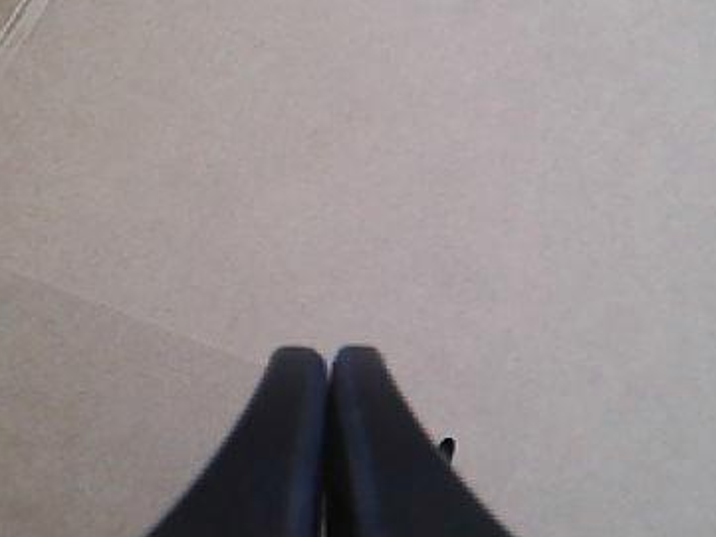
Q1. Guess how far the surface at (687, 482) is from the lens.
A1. 27.0 cm

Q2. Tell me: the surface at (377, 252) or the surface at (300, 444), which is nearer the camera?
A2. the surface at (300, 444)

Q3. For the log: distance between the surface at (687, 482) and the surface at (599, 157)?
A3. 9.8 cm

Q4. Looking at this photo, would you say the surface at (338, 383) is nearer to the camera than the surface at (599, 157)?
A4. yep

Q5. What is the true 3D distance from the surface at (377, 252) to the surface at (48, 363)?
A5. 10.0 cm

